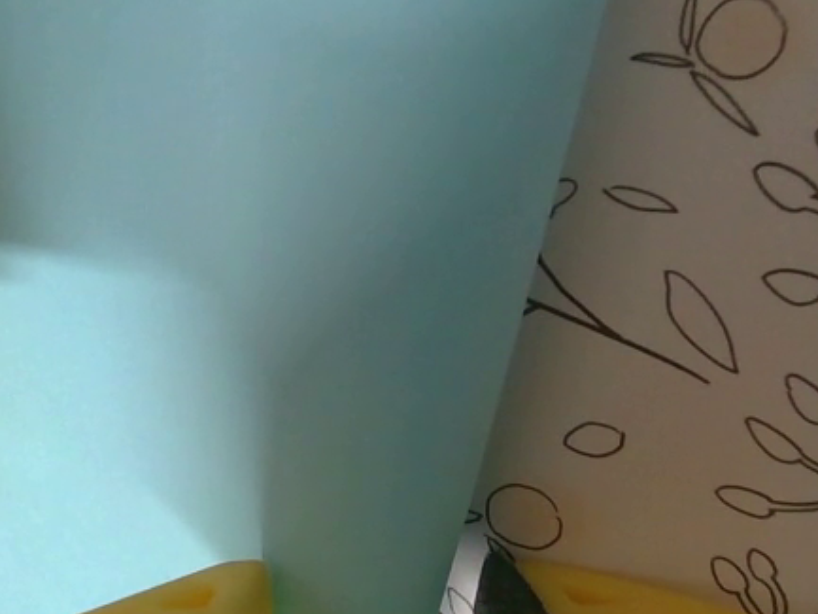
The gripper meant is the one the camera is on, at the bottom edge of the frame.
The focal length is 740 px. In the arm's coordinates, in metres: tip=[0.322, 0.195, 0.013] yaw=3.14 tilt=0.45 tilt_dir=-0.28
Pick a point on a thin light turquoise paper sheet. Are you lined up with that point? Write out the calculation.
Thin light turquoise paper sheet: pixel (250, 102)
Spot straight below the gripper: (392, 590)
Offset right in the image ≈ -0.016 m
Offset up in the image ≈ 0.059 m
Image right, in the arm's axes = (cos(yaw), sin(yaw)) = (cos(3.14), sin(3.14)) = (-1.000, 0.002)
Image up, in the arm's axes = (-sin(yaw), cos(yaw)) = (-0.002, -1.000)
Move = offset right × image right + offset up × image up = -0.016 × (-1.000, 0.002) + 0.059 × (-0.002, -1.000) = (0.016, -0.059) m
New position = tip + move = (0.322, 0.195) + (0.016, -0.059) = (0.338, 0.136) m
Length of the move = √(0.016² + (-0.059)²) = 0.061 m
Lined up (within 0.02 m)? 0.061 ≥ 0.02, so no
